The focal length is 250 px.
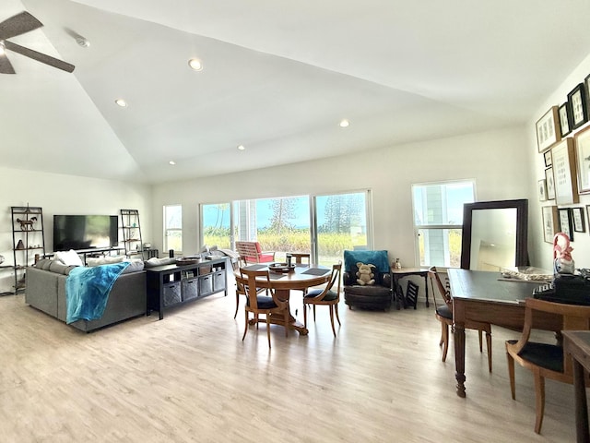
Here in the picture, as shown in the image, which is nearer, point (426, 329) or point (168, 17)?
point (168, 17)

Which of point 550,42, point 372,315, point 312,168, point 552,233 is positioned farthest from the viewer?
point 312,168

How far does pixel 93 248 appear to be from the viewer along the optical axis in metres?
6.40

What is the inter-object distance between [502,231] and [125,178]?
8.66 metres

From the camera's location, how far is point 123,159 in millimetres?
6094

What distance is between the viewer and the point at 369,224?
4777mm

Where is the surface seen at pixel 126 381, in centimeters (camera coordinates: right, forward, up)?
(-151, 224, -143)

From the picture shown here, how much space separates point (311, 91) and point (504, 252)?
11.3 feet

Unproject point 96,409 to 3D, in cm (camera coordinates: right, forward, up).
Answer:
(-151, 191, -143)

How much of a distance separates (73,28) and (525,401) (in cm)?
560

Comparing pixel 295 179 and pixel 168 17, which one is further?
pixel 295 179

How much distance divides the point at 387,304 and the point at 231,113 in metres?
3.83

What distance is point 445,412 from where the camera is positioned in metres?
1.81

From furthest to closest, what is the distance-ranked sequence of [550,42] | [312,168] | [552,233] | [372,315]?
[312,168] > [372,315] > [552,233] > [550,42]

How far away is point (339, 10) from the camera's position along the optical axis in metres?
1.65

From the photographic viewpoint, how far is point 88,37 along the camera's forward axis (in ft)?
9.52

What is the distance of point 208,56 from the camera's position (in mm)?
2965

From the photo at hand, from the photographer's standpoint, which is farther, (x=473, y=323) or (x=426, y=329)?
(x=426, y=329)

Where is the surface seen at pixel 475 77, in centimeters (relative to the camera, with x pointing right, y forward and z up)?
(172, 239, 138)

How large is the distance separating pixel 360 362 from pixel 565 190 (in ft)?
8.45

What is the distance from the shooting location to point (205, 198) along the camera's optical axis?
6.98 m

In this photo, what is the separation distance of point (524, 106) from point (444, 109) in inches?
32.8

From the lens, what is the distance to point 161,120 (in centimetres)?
439
